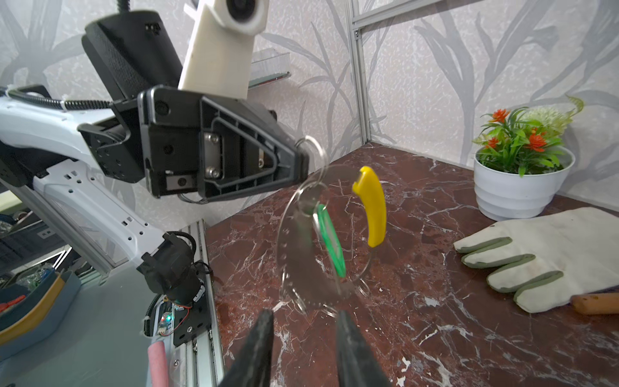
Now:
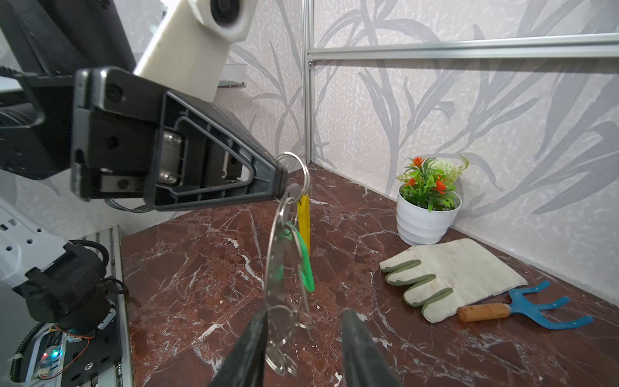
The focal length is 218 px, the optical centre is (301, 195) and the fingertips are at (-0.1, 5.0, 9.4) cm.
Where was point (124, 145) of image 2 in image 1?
[177, 150]
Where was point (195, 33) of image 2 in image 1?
[219, 36]
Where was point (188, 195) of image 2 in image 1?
[229, 186]
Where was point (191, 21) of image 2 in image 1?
[215, 26]
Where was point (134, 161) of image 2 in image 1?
[186, 161]
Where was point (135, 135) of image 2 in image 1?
[184, 140]
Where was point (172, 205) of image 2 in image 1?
[218, 196]
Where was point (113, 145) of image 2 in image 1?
[169, 151]
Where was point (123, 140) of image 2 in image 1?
[176, 145]
